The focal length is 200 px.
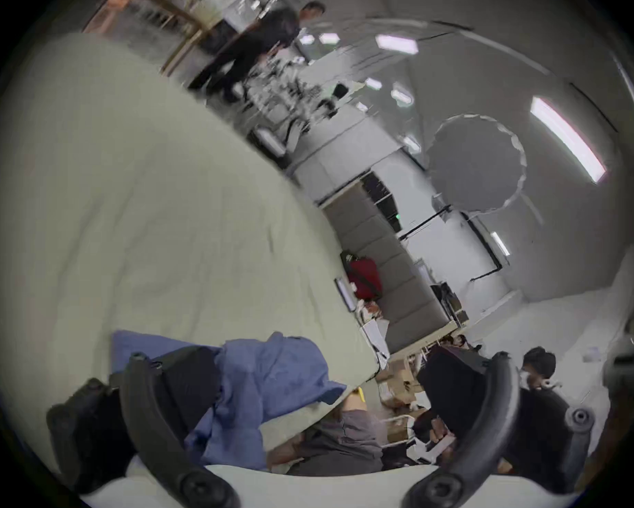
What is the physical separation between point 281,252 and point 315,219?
2.032ft

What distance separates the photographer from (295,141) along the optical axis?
237.7 centimetres

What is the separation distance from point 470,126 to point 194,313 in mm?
1910

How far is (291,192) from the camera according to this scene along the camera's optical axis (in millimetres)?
1058

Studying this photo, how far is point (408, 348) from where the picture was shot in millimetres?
891

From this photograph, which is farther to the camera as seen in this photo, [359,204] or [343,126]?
[343,126]

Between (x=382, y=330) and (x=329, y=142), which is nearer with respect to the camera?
(x=382, y=330)

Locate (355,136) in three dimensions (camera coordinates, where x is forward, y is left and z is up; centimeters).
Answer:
(296.0, -65.9, 204.3)

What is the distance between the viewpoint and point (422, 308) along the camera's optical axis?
0.918 m

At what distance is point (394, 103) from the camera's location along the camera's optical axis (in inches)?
246.80

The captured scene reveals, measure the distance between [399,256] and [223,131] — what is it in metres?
1.113

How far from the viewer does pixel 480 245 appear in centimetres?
510.4

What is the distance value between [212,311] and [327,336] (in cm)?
35.7

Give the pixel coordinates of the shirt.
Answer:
(269, 379)

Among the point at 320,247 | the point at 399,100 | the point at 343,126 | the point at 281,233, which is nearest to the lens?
the point at 281,233

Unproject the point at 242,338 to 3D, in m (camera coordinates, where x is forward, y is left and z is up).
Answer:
(0.287, 0.122, -0.139)

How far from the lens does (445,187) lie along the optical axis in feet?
4.186

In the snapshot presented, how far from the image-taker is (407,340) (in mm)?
906
